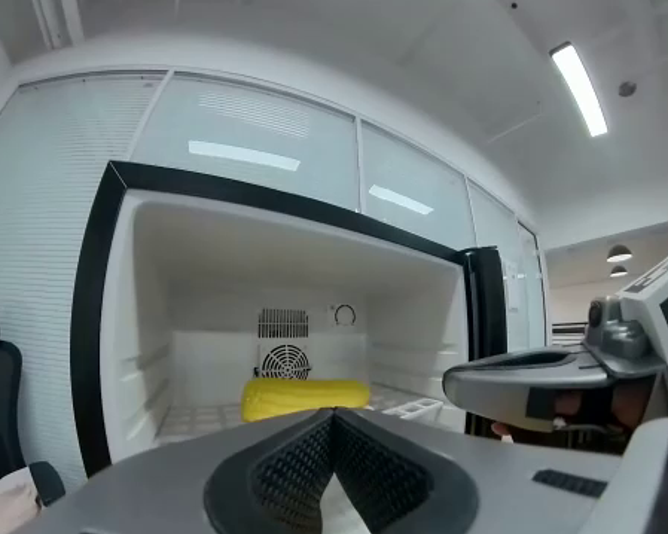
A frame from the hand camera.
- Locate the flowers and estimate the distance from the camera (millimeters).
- No flowers visible.
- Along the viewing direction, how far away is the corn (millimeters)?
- 190 millimetres.
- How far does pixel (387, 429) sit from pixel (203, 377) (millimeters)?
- 291 millimetres.
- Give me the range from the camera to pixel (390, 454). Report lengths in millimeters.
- 59 millimetres.
